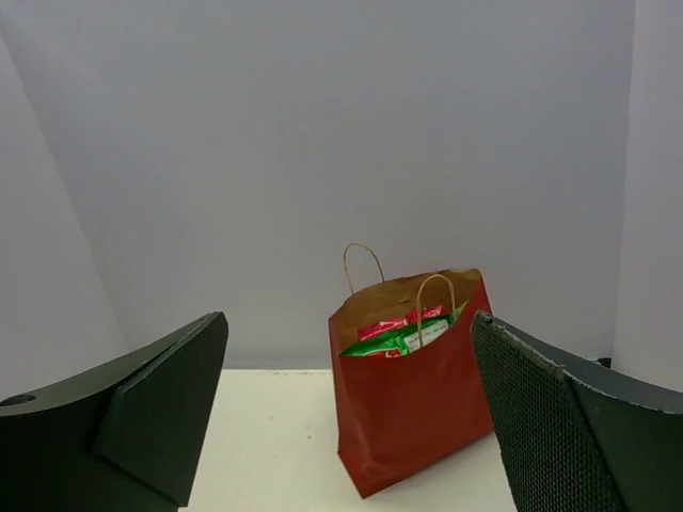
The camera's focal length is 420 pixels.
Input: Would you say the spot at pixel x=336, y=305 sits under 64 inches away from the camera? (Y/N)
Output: Y
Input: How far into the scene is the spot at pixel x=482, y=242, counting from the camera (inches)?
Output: Around 32.2 inches
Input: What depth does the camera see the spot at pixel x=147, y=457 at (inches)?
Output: Around 3.6 inches
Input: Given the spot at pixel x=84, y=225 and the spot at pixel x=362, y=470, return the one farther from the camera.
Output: The spot at pixel x=84, y=225
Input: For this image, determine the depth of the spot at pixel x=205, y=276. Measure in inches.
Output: Around 39.5 inches
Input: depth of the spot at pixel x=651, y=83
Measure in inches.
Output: Around 24.1 inches
